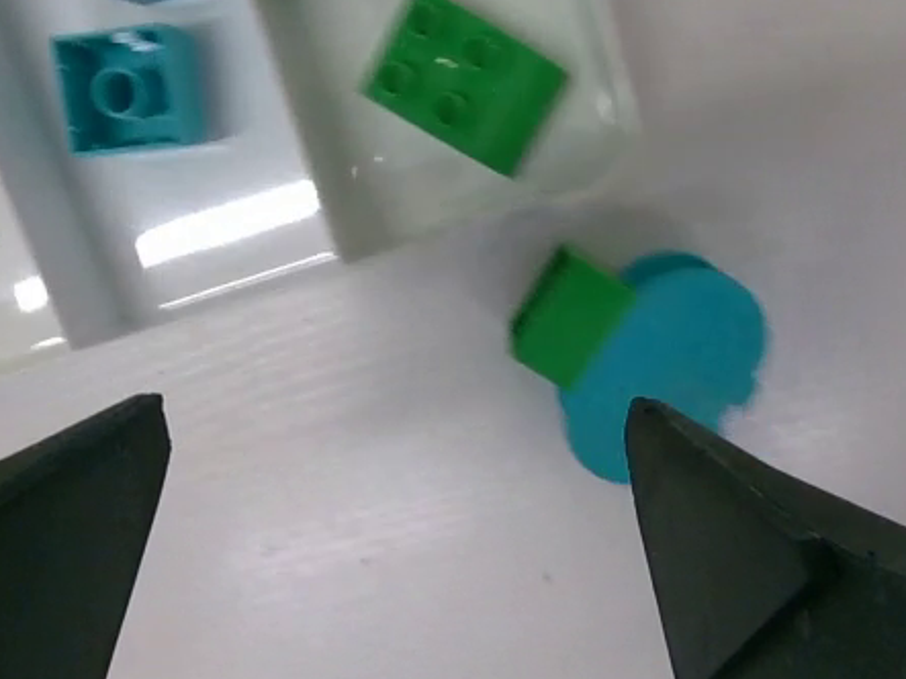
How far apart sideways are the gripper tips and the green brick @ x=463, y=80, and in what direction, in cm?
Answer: right 1.5
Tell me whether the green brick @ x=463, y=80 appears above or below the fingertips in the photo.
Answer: above
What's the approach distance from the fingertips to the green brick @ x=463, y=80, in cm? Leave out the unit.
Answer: 9.6
